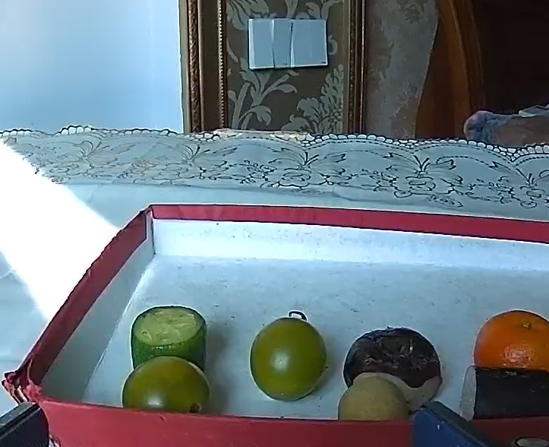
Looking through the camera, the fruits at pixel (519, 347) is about 22.6 cm away.
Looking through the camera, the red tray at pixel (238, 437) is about 18.7 cm away.
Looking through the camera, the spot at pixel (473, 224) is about 35.5 cm away.
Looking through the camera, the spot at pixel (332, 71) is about 107.9 cm away.
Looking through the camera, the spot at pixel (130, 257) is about 32.3 cm away.
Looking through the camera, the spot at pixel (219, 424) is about 18.3 cm away.
